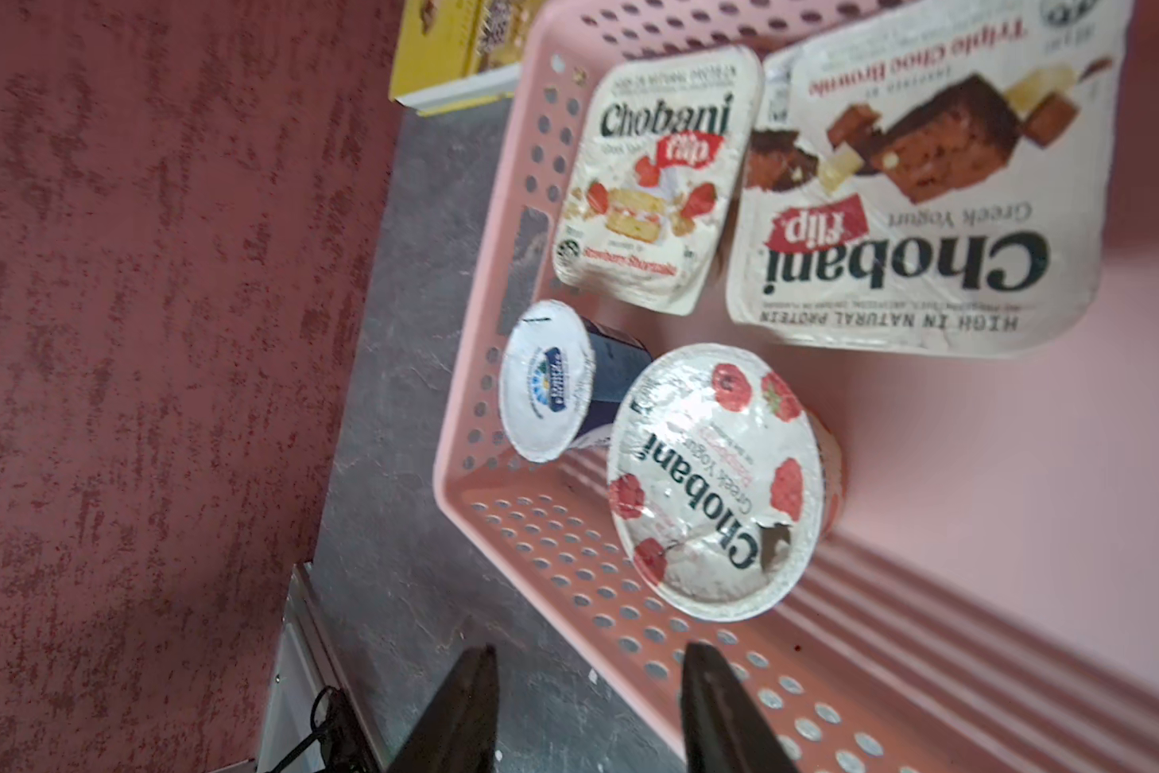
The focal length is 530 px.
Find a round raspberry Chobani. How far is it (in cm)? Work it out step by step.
Location: (726, 488)
Endpoints: (628, 393), (803, 569)
Span in pixels = sqrt((803 - 628)**2 + (569 - 393)**2) = 248 px
True span ~ 9.1 cm
Distance = focal length * true span / span in pixels = 530 * 9.1 / 248 = 19.4 cm
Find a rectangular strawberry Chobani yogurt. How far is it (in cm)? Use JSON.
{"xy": [672, 110], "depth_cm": 25.0}
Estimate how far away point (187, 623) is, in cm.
66.1
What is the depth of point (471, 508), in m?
0.288
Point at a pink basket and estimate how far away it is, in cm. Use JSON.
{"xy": [969, 747], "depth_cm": 18.0}
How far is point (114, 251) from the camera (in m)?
0.530
